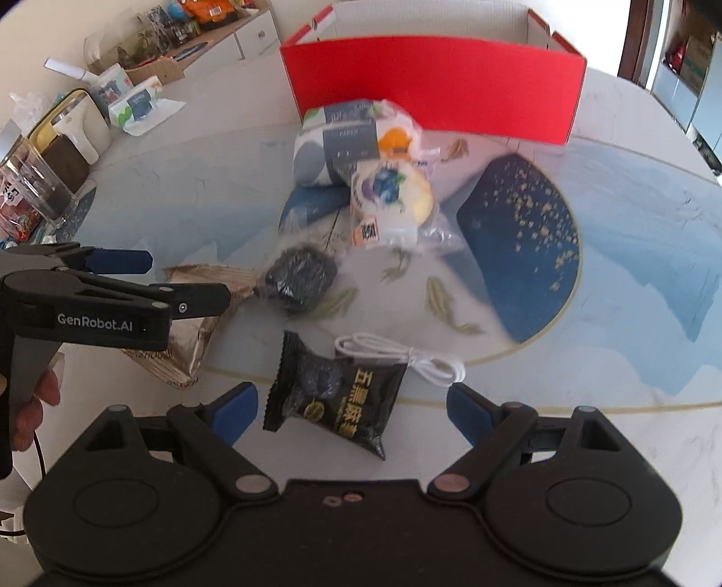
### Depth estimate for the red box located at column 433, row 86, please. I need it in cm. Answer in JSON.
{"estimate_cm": 25.4}

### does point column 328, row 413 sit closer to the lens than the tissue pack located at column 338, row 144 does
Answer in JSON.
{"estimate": true}

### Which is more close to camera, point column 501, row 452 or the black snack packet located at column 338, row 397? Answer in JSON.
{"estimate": "point column 501, row 452"}

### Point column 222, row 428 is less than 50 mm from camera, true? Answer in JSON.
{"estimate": false}

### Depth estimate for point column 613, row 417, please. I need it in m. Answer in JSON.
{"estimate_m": 0.159}

